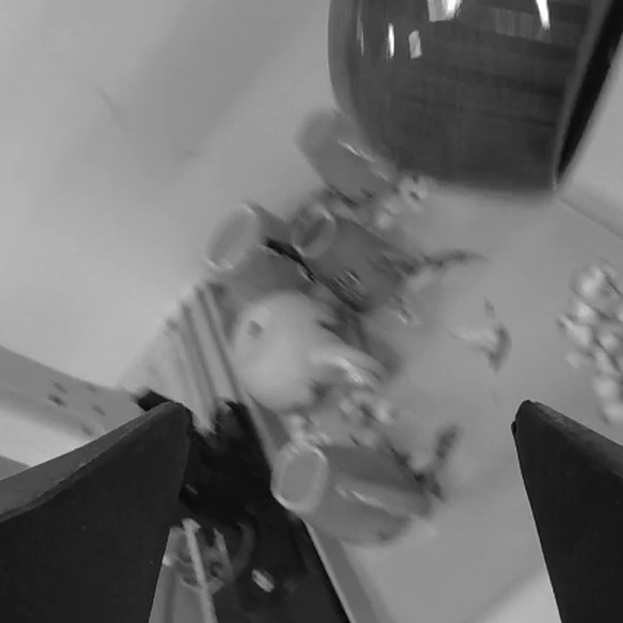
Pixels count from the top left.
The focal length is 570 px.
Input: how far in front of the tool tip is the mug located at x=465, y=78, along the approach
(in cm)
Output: 4.9
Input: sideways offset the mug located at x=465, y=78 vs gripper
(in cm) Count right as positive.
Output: 2.7
